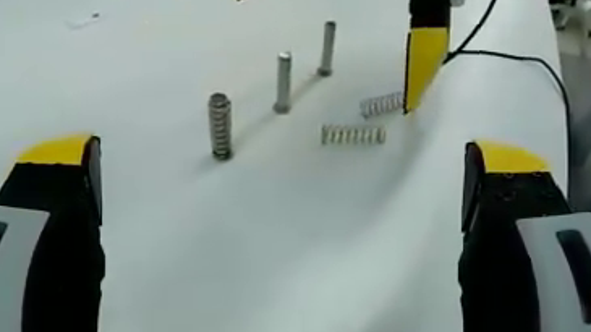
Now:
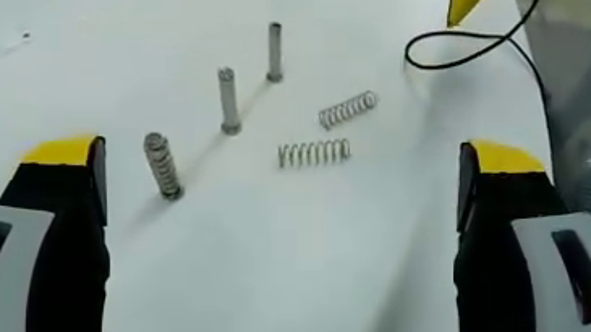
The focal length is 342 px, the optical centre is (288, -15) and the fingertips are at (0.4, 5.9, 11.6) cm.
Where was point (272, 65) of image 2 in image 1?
[324, 60]
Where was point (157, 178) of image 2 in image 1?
[213, 137]
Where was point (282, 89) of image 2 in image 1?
[330, 82]
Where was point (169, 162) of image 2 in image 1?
[227, 122]
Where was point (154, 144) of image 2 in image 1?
[218, 102]
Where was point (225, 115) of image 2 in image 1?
[279, 96]
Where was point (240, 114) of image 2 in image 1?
[291, 97]
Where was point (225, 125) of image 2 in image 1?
[277, 105]
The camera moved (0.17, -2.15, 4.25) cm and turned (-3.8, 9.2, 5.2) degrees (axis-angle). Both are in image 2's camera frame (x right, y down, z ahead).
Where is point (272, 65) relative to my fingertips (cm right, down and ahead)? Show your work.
Match in image 1: (324, 60)
Lens distortion: small
Without the rotation = (324, 60) rotated by (3.8, -9.2, -5.2) degrees = (274, 35)
Parallax in y = 35 - 65 = -30 px
Pixels from centre = 35 - (-15) = 50 px
Depth = (focal length * move down - pixels from centre * move ahead) / parallax = (342 * (-2.15) - 50 * 4.25) / (-30) = (-735.3 - 212.5) / (-30) = -947.8 / (-30) = 31.6 cm
Right of the camera = (x - centre x) * depth / focal length = (272 - 288) * 31.6 / 342 = -1.5 cm
Down from the camera = (y - centre y) * depth / focal length = (65 - (-15)) * 31.6 / 342 = 7.4 cm
Offset = (right, down, depth) - fingertips = (-1.5, 7.4, 31.6) - (0.4, 5.9, 11.6) = (-1.9, 1.5, 20.0) cm
Between the fingers? no
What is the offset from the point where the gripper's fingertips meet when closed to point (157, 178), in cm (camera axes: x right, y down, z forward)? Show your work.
Match in image 1: (213, 137)
Lens distortion: too large to triangulate
Depth by eye: about 18.0 cm
Right of the camera: about -8.3 cm
Down from the camera: about 12.2 cm
Offset = (right, down, depth) - fingertips = (-8.3, 12.2, 18.0) - (0.4, 5.9, 11.6) = (-8.7, 6.3, 6.4) cm
Between the fingers? no
